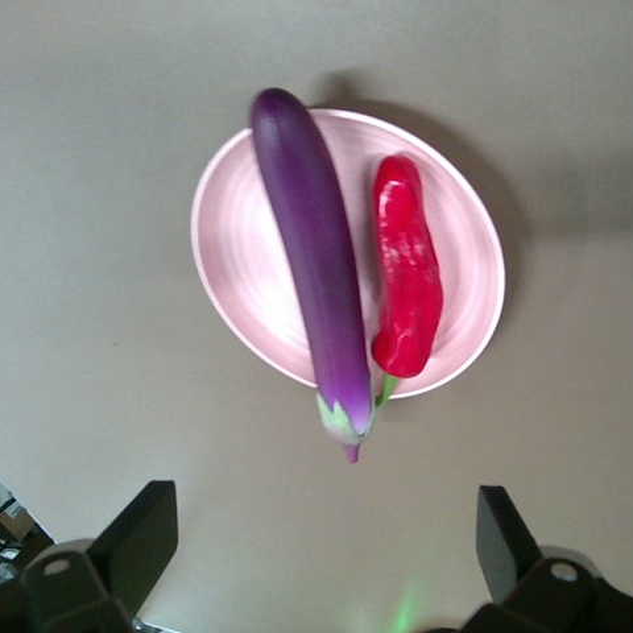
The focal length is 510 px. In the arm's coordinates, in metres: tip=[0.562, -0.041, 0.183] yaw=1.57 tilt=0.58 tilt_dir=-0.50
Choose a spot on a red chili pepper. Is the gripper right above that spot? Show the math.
Red chili pepper: pixel (413, 297)
Going straight down, the gripper lands at: (421, 290)
Offset right in the picture ≈ -0.004 m
Offset up in the picture ≈ -0.004 m
Picture right, in the arm's axes = (cos(yaw), sin(yaw)) = (cos(1.57), sin(1.57)) = (0.001, 1.000)
Picture up, in the arm's axes = (-sin(yaw), cos(yaw)) = (-1.000, 0.001)
Move = offset right × picture right + offset up × picture up = -0.004 × (0.001, 1.000) + (-0.004) × (-1.000, 0.001) = (0.004, -0.004) m
Goal = tip + move = (0.562, -0.041) + (0.004, -0.004) = (0.566, -0.045) m
Distance to move = √(0.004² + (-0.004)²) = 0.006 m
Lined up (within 0.02 m)? 0.006 < 0.02, so yes
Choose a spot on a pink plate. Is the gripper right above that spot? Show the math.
Pink plate: pixel (240, 256)
Going straight down, the gripper lands at: (421, 290)
Offset right in the picture ≈ -0.129 m
Offset up in the picture ≈ -0.011 m (measured in the arm's xy plane; from this camera angle, the point appears above the landing spot)
Picture right, in the arm's axes = (cos(yaw), sin(yaw)) = (cos(1.57), sin(1.57)) = (0.001, 1.000)
Picture up, in the arm's axes = (-sin(yaw), cos(yaw)) = (-1.000, 0.001)
Move = offset right × picture right + offset up × picture up = -0.129 × (0.001, 1.000) + (-0.011) × (-1.000, 0.001) = (0.011, -0.129) m
Goal = tip + move = (0.562, -0.041) + (0.011, -0.129) = (0.573, -0.170) m
Distance to move = √(0.011² + (-0.129)²) = 0.129 m
Lined up (within 0.02 m)? 0.129 ≥ 0.02, so no
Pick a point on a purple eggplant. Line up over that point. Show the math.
Purple eggplant: pixel (293, 154)
Going straight down, the gripper lands at: (421, 290)
Offset right in the picture ≈ -0.060 m
Offset up in the picture ≈ 0.076 m
Picture right, in the arm's axes = (cos(yaw), sin(yaw)) = (cos(1.57), sin(1.57)) = (0.001, 1.000)
Picture up, in the arm's axes = (-sin(yaw), cos(yaw)) = (-1.000, 0.001)
Move = offset right × picture right + offset up × picture up = -0.060 × (0.001, 1.000) + 0.076 × (-1.000, 0.001) = (-0.076, -0.060) m
Goal = tip + move = (0.562, -0.041) + (-0.076, -0.060) = (0.486, -0.101) m
Distance to move = √((-0.076)² + (-0.060)²) = 0.097 m
Already lined up (within 0.02 m)? 0.097 ≥ 0.02, so no
